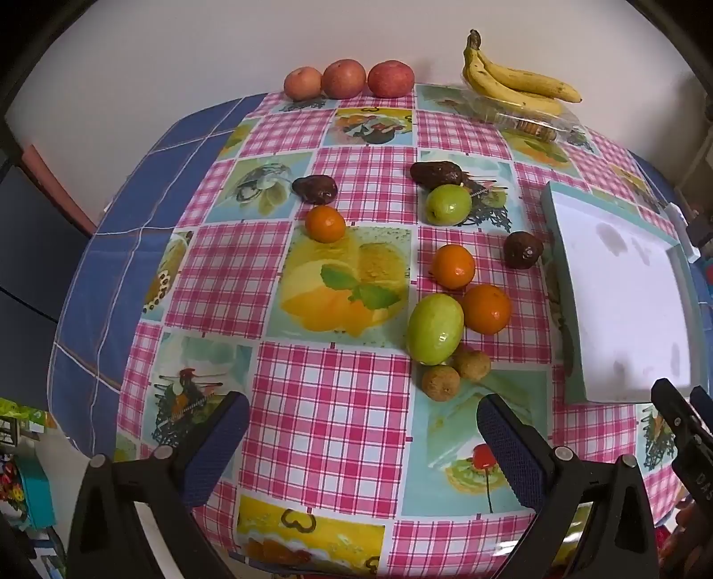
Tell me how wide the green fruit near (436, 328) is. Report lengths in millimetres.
~38mm
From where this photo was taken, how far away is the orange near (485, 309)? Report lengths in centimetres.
~18.0cm
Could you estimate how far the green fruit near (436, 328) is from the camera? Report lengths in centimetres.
~17.2cm
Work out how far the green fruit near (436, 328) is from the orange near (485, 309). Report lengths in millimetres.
~43mm
